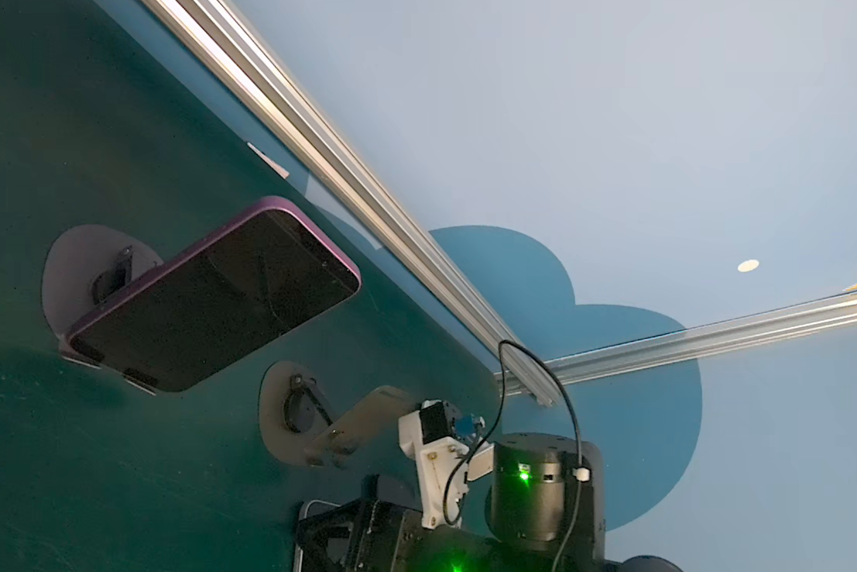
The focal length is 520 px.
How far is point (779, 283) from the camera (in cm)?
69.8
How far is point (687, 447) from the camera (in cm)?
77.5
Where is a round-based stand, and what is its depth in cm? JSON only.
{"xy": [74, 266], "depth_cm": 29.9}
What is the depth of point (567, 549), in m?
0.31
